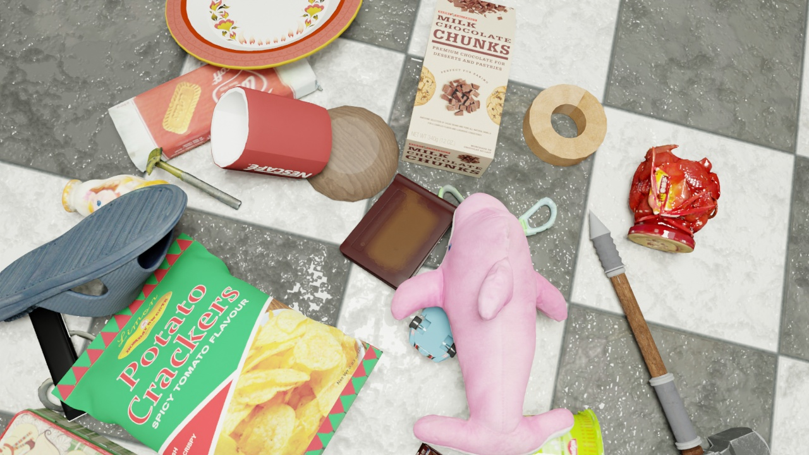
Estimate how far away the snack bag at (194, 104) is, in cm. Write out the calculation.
Edges: (123, 145), (306, 59)
True span ~ 22.8 cm
Span in pixels = sqrt((306 - 123)**2 + (145 - 59)**2) = 202 px
Focal length ~ 580 px
Depth = focal length * true span / span in pixels = 580 * 22.8 / 202 = 65.5 cm
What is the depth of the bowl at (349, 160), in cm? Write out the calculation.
Edges: (353, 106), (353, 202)
True span ~ 10.9 cm
Span in pixels = 202 - 106 = 96 px
Depth = focal length * true span / span in pixels = 580 * 10.9 / 96 = 65.9 cm
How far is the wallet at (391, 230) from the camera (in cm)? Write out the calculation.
Edges: (429, 190), (368, 271)
True span ~ 11.2 cm
Span in pixels = sqrt((429 - 368)**2 + (271 - 190)**2) = 101 px
Depth = focal length * true span / span in pixels = 580 * 11.2 / 101 = 64.3 cm
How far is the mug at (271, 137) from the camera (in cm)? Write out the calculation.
Edges: (210, 134), (332, 134)
True span ~ 13.0 cm
Span in pixels = 332 - 210 = 122 px
Depth = focal length * true span / span in pixels = 580 * 13.0 / 122 = 61.8 cm
